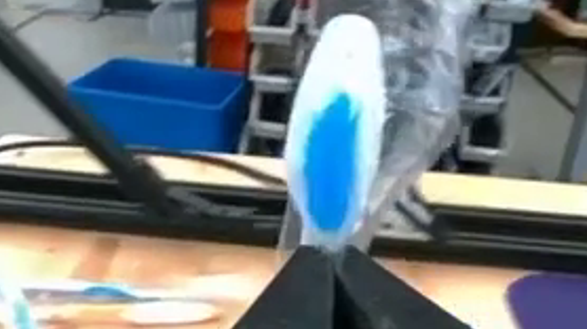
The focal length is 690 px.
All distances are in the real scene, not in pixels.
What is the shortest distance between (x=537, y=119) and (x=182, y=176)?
9.943 feet

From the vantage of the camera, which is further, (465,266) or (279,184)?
(279,184)

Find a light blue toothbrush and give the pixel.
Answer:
[332, 142]

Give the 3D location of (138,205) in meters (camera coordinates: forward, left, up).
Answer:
(0.573, 0.133, -0.035)

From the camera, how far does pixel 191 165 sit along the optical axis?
0.69m

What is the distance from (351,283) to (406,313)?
0.01 m

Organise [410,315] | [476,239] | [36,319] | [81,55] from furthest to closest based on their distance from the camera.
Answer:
1. [81,55]
2. [476,239]
3. [36,319]
4. [410,315]

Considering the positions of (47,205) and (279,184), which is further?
(279,184)

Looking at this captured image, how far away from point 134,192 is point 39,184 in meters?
0.11

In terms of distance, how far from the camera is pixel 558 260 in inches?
22.42

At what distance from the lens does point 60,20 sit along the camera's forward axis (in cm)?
414.0

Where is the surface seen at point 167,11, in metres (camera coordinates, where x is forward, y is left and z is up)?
(2.647, 0.497, 0.603)

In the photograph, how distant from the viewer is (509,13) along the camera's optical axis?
203.4cm

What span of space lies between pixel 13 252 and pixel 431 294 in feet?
1.08

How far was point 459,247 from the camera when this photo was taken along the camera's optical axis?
1.861 feet

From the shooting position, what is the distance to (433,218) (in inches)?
22.97

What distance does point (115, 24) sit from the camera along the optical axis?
4.13m

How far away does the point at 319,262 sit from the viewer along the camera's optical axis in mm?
97
